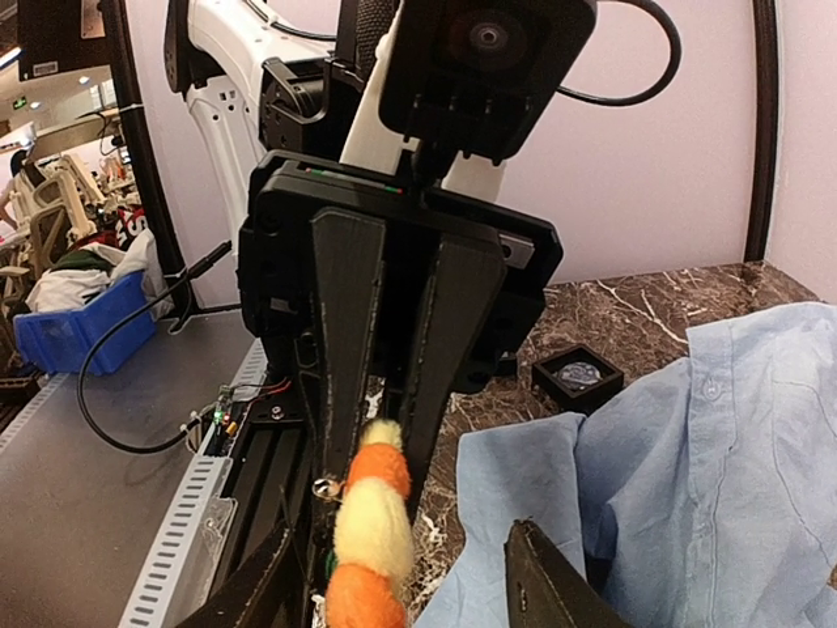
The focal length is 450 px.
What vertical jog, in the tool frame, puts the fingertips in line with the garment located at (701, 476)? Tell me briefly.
Move the gripper 2.8 in down.
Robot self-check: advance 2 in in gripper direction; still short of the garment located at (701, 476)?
yes
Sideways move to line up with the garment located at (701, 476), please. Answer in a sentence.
The side-to-side move that centers the gripper on the garment located at (701, 476) is 6.0 in right.
